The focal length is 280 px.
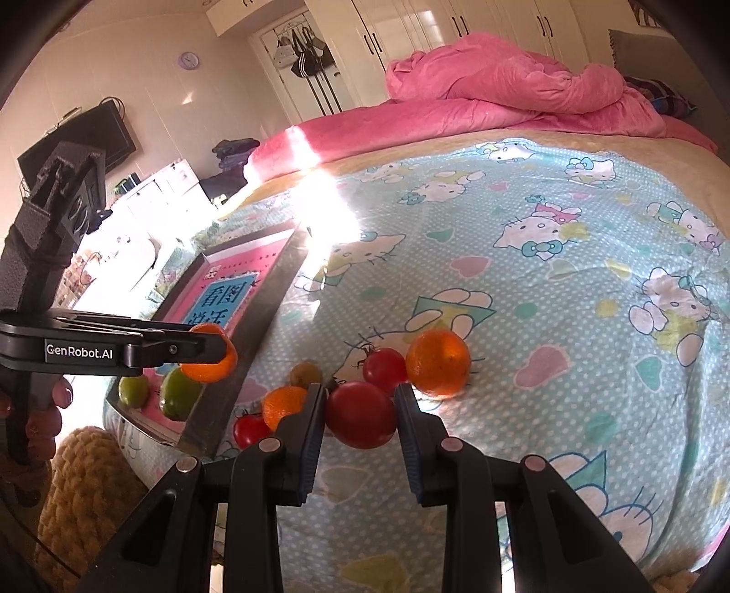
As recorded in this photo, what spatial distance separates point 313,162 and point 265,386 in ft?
2.406

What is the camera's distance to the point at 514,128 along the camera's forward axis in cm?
50.9

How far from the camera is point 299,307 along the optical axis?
278mm

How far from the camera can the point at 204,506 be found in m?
0.054

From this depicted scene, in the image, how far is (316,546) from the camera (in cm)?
12.0

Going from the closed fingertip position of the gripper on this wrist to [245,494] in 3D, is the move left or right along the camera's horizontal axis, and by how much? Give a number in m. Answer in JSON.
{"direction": "left", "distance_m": 0.029}

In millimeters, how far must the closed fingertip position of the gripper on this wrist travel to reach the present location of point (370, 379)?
50

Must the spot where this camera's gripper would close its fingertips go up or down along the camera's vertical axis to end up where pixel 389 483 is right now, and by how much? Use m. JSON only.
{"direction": "down", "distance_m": 0.054}

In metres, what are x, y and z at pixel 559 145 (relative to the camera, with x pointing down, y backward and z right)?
(-0.351, -0.377, 0.399)

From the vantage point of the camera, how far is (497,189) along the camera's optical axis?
1.018 feet

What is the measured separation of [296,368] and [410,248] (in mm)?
167

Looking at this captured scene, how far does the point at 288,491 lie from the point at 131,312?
0.664m

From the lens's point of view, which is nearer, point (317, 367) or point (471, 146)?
point (317, 367)

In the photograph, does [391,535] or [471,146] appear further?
[471,146]

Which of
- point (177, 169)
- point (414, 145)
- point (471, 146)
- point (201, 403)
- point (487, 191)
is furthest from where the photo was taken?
point (177, 169)

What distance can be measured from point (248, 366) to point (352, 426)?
0.175 metres

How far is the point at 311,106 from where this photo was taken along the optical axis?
2.599 metres

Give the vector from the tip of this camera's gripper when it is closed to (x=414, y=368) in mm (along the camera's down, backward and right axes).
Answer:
(-7, -36, 30)

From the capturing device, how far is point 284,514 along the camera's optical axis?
14.0cm

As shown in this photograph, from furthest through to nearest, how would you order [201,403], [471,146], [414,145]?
[414,145] → [471,146] → [201,403]

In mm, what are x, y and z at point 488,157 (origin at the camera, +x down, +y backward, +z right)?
(-280, -390, 220)

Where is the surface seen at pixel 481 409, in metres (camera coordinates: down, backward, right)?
(0.052, -0.147, 0.069)

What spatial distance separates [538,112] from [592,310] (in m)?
0.668

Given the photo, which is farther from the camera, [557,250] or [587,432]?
[557,250]

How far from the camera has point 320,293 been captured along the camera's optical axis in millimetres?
280

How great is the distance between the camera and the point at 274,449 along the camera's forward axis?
72mm

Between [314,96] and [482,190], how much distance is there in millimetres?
3355
